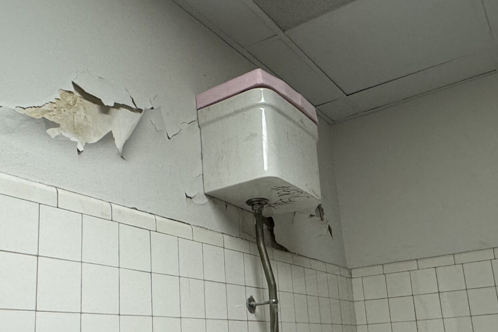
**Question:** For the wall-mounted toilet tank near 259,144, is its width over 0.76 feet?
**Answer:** Yes

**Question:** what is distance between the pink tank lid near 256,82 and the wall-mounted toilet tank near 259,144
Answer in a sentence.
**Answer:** It comes to 0.6 feet.

